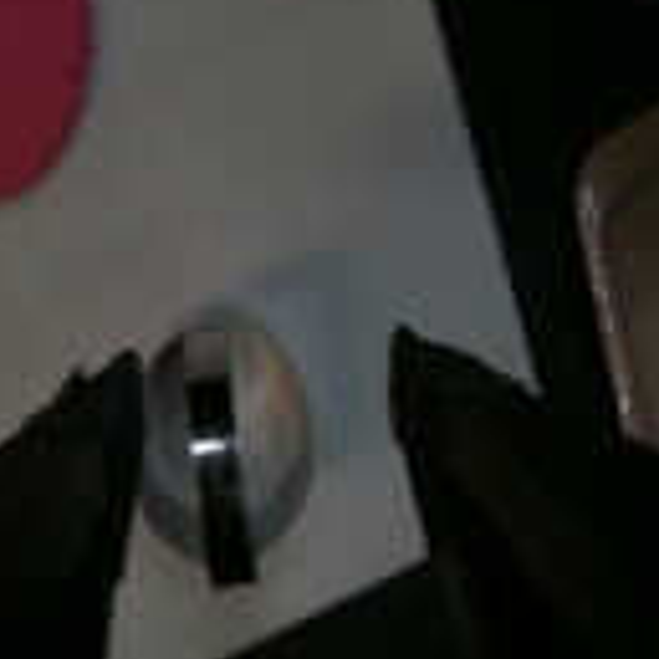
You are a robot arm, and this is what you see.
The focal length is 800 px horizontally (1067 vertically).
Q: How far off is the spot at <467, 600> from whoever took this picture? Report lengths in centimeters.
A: 12.0 centimeters
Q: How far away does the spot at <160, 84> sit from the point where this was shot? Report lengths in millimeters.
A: 268 millimeters
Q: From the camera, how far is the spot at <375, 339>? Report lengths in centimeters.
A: 28.0 centimeters
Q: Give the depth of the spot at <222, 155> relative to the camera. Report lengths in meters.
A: 0.272 meters
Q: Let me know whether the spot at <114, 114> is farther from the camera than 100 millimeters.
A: yes
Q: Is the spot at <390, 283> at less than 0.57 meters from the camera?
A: yes
